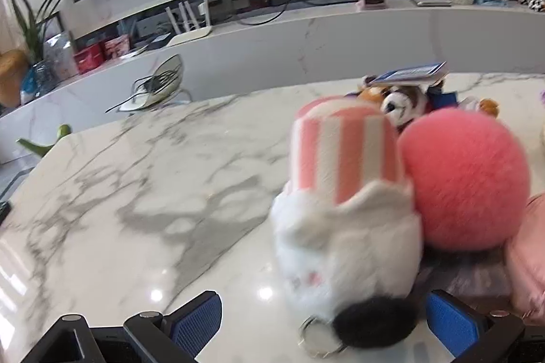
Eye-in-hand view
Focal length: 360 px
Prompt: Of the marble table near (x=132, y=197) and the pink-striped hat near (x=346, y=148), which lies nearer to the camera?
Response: the pink-striped hat

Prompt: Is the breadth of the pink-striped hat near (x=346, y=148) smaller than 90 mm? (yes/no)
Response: yes

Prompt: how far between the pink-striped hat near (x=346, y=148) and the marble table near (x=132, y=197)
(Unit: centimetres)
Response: 26.0 cm

